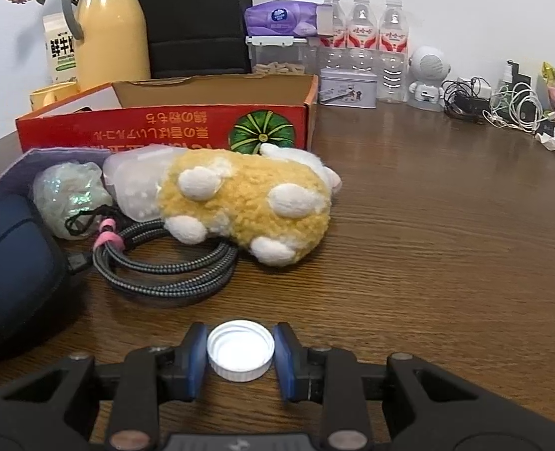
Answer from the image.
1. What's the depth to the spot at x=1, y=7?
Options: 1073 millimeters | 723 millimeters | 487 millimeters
723 millimeters
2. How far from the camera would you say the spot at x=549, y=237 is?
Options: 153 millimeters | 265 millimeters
265 millimeters
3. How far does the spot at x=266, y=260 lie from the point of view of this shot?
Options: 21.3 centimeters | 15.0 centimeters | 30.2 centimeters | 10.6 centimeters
21.3 centimeters
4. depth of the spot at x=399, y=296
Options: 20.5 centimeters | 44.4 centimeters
20.5 centimeters
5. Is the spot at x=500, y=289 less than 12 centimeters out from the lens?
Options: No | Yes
No
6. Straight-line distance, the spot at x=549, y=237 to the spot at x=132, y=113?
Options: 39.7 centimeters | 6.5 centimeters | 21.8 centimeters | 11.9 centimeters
39.7 centimeters
